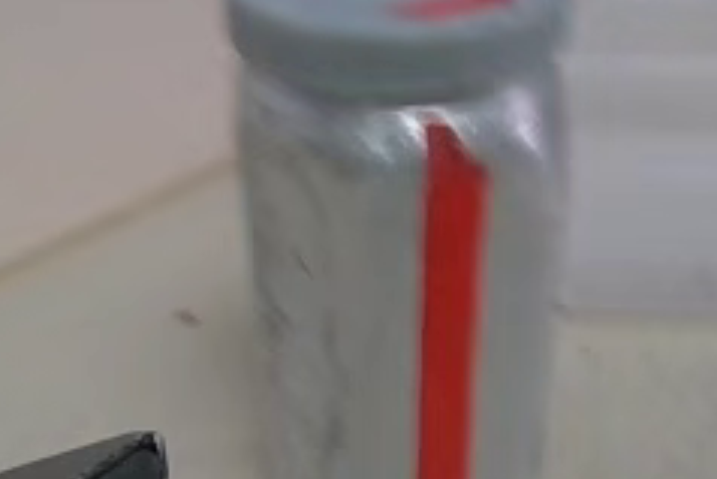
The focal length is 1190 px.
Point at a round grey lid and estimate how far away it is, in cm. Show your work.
Position in the image: (402, 7)
Edge pixels: (227, 4), (567, 4)
Apparent span = 567 - 227 = 340 px
Actual span ≈ 4.5 cm
Distance = focal length · actual span / apparent span = 1190 · 4.5 / 340 = 15.8 cm
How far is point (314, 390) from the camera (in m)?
0.186
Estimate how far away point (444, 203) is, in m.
0.161
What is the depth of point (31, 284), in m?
0.286
